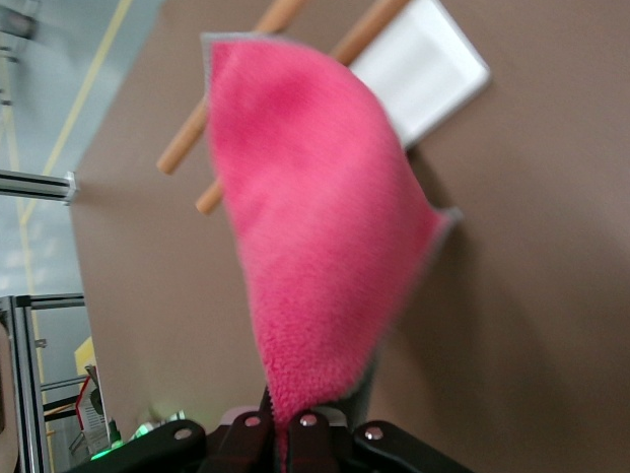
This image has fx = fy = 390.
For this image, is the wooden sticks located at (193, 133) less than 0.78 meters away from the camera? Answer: yes
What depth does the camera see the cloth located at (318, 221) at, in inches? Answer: The depth is 6.0 inches.
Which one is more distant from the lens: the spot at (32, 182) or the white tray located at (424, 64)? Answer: The spot at (32, 182) is further away.
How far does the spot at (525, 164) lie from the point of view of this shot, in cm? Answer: About 27.3 centimeters from the camera.
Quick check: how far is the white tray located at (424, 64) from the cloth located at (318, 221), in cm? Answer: They're about 23.7 centimeters apart.
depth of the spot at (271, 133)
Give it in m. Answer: Estimated at 0.184 meters.
